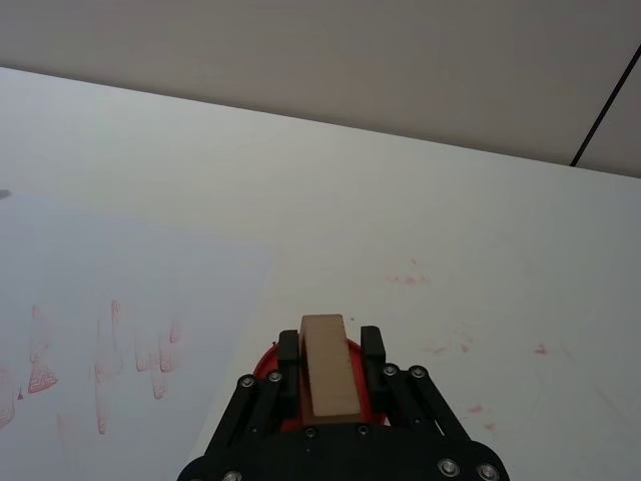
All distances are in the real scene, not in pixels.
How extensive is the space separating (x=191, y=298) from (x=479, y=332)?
172 millimetres

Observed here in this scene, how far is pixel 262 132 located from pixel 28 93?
240 mm

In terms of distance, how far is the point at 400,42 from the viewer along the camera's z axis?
0.350 metres

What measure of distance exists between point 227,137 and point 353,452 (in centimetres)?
30.7

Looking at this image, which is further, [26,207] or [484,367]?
[26,207]

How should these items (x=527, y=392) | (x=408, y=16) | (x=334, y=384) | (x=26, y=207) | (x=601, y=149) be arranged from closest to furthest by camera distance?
(x=334, y=384) < (x=527, y=392) < (x=26, y=207) < (x=408, y=16) < (x=601, y=149)

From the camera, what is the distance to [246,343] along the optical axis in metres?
0.216

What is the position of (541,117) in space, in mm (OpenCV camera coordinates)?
(209, -118, 373)

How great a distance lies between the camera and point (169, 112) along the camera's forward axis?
0.378m

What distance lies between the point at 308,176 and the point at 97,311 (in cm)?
17.9

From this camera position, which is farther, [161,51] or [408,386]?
[161,51]

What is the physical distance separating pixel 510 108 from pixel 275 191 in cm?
24.2

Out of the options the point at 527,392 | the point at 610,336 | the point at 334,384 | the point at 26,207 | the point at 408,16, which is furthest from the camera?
the point at 408,16

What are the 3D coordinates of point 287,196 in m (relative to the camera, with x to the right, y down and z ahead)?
(-0.026, -0.033, 0.301)

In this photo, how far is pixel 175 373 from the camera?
0.659ft

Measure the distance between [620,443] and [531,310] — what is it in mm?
80

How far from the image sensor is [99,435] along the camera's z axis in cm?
17.8

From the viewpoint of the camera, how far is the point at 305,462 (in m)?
0.099

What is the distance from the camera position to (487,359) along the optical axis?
221mm

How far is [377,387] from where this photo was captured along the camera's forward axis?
14.0cm

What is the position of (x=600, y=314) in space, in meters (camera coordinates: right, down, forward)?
(0.179, 0.047, 0.251)

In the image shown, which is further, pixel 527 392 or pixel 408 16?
pixel 408 16

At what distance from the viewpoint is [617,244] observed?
0.981 ft
